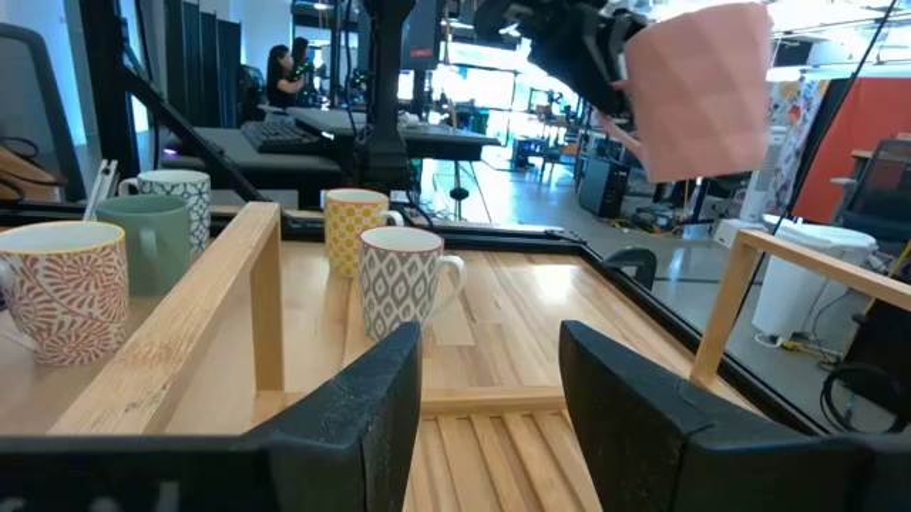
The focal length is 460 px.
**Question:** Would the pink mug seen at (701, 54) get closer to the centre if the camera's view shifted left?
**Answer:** no

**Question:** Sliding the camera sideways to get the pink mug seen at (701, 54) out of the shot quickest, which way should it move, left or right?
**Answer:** left

